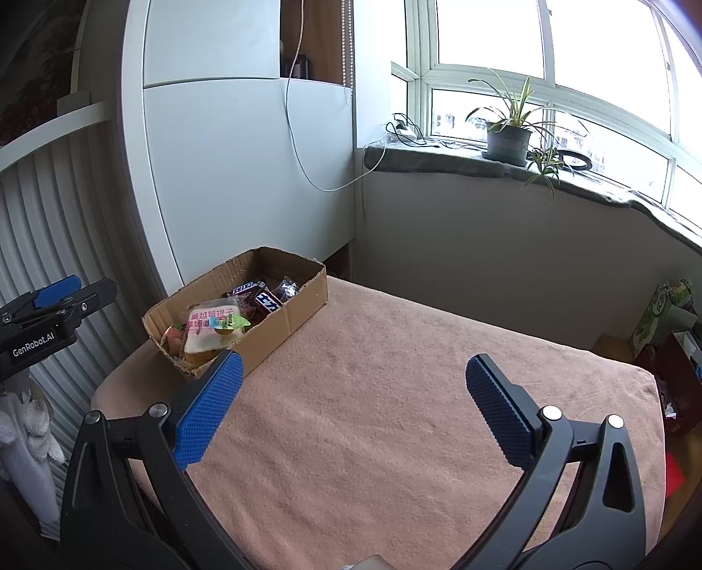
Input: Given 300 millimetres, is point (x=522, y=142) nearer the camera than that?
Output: No.
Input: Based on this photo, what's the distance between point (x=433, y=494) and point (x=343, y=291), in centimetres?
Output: 34.2 centimetres.
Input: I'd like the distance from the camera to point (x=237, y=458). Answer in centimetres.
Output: 21.1 centimetres.
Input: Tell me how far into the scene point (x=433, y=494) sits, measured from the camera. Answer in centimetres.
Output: 18.2 centimetres.
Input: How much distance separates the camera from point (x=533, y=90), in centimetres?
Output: 88.9 centimetres.
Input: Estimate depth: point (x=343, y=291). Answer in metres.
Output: 0.461 metres.
